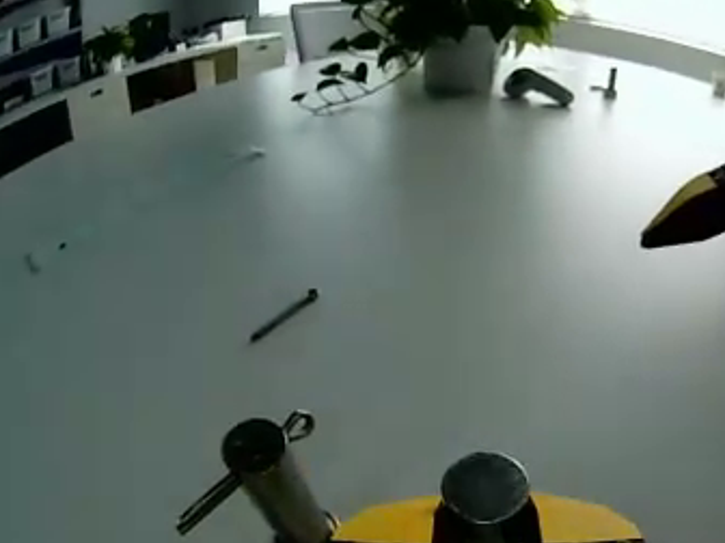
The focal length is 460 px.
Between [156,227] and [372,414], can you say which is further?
[156,227]

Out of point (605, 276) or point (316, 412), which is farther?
point (605, 276)

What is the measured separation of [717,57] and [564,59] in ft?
3.353

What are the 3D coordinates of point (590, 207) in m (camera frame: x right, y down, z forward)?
(0.194, -0.058, 0.358)

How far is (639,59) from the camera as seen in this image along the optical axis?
1.755 meters

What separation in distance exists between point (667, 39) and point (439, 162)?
2007 millimetres

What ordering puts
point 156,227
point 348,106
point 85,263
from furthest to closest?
1. point 348,106
2. point 156,227
3. point 85,263

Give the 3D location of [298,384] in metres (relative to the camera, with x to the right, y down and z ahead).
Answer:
(-0.033, 0.055, 0.222)

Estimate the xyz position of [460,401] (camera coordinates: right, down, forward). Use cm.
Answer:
(4.4, 6.0, 20.2)

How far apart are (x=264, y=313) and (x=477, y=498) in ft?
0.663

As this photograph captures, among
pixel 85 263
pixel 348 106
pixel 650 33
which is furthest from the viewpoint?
pixel 650 33

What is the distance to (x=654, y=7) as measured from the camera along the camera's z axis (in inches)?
63.08

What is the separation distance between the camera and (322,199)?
400 millimetres

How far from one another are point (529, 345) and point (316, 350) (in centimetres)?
11.4

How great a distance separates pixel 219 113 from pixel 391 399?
0.705 metres

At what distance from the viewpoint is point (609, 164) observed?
0.449 m

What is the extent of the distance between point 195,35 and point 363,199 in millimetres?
3659

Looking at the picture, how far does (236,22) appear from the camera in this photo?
325.1 centimetres

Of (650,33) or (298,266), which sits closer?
(298,266)

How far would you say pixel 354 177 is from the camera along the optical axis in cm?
43.5

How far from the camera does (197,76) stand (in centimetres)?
319.8

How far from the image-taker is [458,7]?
641mm

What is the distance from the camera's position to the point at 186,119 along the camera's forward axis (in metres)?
0.756
